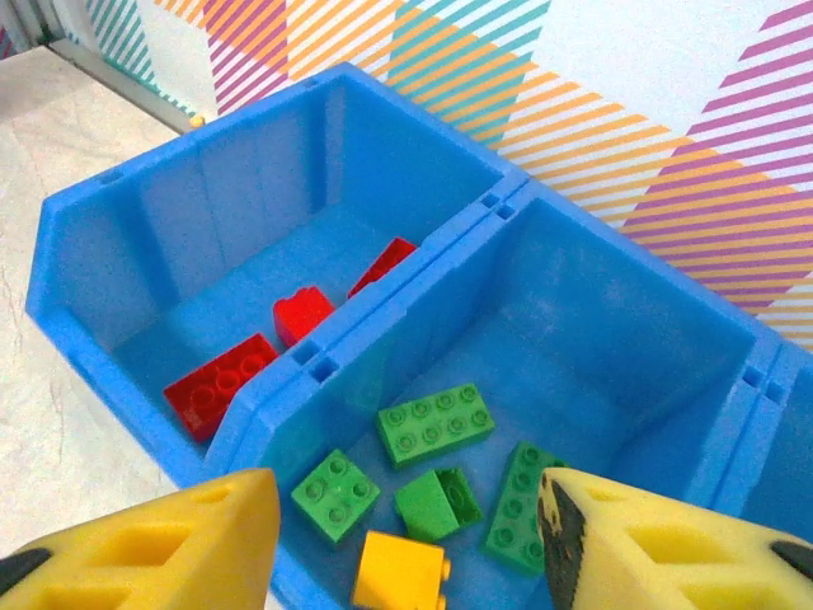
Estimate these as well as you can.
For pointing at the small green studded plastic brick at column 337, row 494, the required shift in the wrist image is down.
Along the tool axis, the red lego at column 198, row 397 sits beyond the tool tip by 6.2 inches.
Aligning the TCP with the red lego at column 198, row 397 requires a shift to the left.
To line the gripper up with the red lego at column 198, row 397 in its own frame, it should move 4.5 inches left and 3.8 inches down.
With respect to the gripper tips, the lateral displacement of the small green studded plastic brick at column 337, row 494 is 1.3 inches left.
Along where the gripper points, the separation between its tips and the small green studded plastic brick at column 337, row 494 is 4.2 inches.
